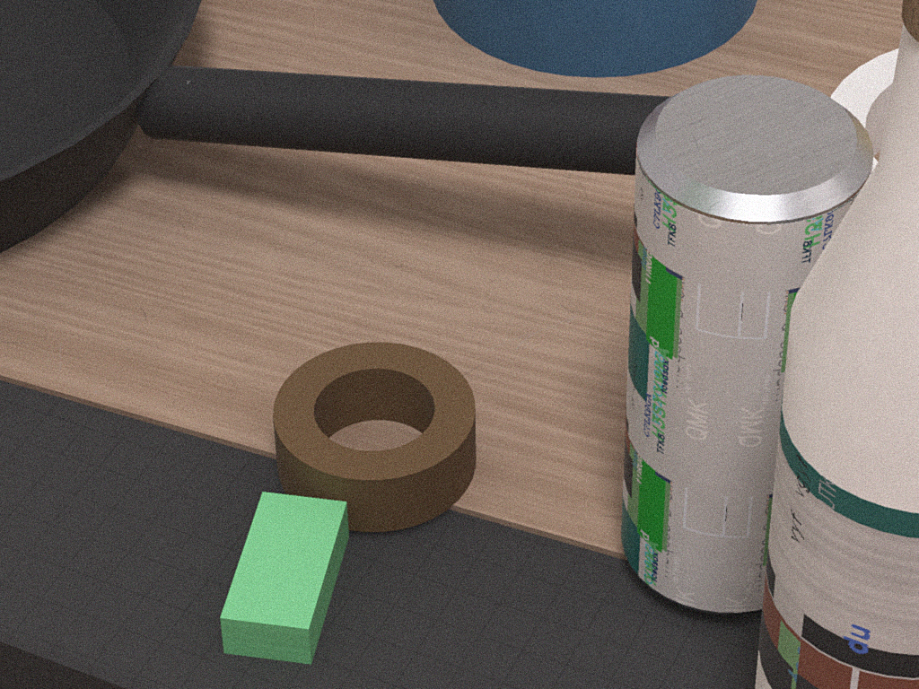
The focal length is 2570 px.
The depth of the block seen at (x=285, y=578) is 0.643 meters.
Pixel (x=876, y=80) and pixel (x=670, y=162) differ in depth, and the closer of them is pixel (x=670, y=162).
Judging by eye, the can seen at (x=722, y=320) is 0.578 meters from the camera.
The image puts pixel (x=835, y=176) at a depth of 0.563 meters.
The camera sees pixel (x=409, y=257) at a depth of 0.755 meters.
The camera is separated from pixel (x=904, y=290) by 0.492 meters.
